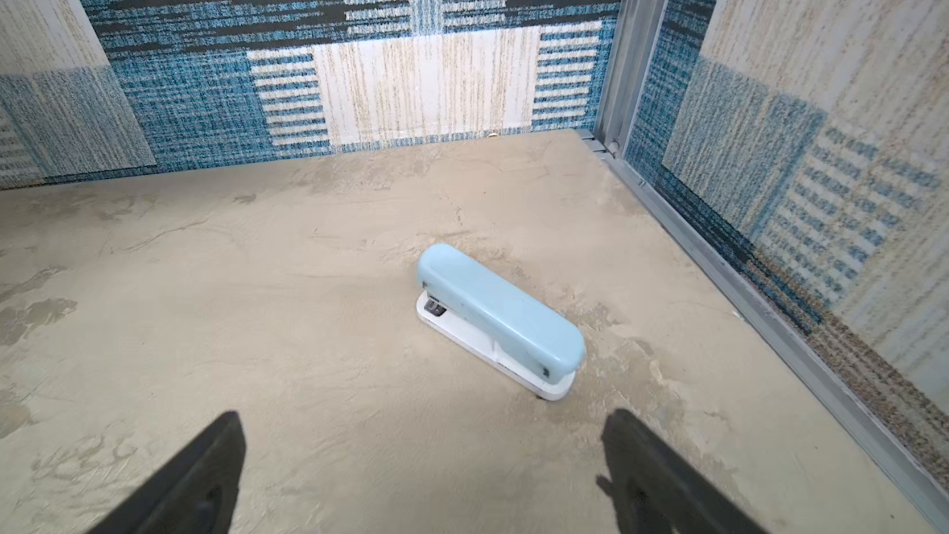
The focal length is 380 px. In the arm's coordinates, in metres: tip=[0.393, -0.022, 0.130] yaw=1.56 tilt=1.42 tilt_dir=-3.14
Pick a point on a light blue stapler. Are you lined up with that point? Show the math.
Light blue stapler: at (470, 304)
Going straight down, the gripper lands: below the picture
Error right in the picture ≈ 0.021 m
Error up in the picture ≈ 0.105 m
Picture right, in the arm's axes = (cos(yaw), sin(yaw)) = (cos(1.56), sin(1.56)) = (0.011, 1.000)
Picture up, in the arm's axes = (-sin(yaw), cos(yaw)) = (-1.000, 0.011)
Move = error right * picture right + error up * picture up = 0.021 * (0.011, 1.000) + 0.105 * (-1.000, 0.011) = (-0.105, 0.022) m
Target = tip + move = (0.393, -0.022) + (-0.105, 0.022) = (0.288, 0.000) m
Length of the move = sqrt((-0.105)^2 + 0.022^2) = 0.107 m
Lined up (within 0.02 m)? 0.107 >= 0.02, so no
